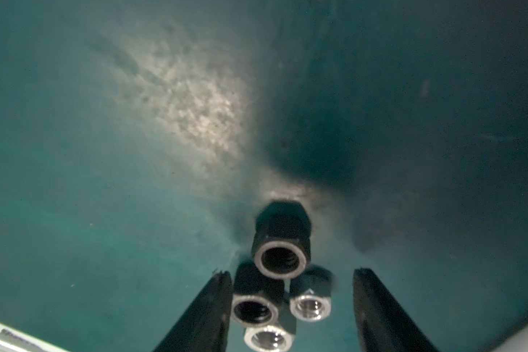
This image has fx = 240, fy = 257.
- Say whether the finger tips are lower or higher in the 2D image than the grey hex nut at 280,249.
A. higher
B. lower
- B
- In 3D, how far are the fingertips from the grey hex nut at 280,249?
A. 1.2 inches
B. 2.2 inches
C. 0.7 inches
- C
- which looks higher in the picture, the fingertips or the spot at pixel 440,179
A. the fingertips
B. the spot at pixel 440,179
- B
